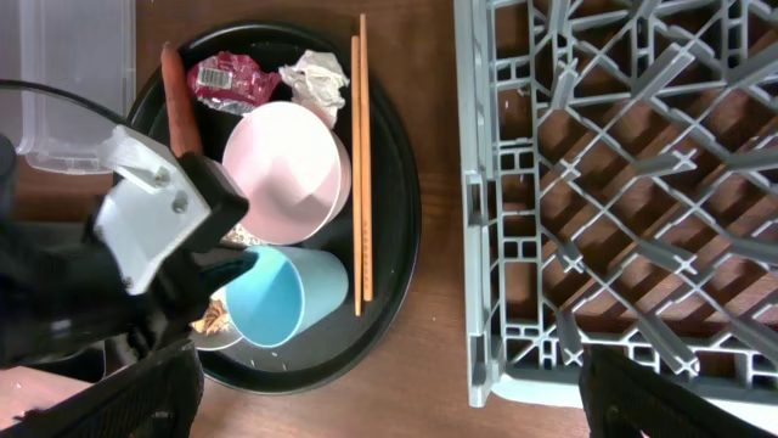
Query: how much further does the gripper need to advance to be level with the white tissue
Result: Estimated 0.299 meters.
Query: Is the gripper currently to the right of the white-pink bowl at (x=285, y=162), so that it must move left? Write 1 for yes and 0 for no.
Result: 1
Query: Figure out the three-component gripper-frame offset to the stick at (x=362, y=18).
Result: 0.021 meters to the left, 0.086 meters up and 0.301 meters forward to get there.
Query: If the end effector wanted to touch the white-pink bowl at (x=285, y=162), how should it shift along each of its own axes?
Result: In the gripper's frame, the offset from the fingertips to the white-pink bowl at (x=285, y=162) is 0.099 meters to the left, 0.039 meters down and 0.296 meters forward.
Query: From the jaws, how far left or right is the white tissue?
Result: Close to 0.066 meters to the left.
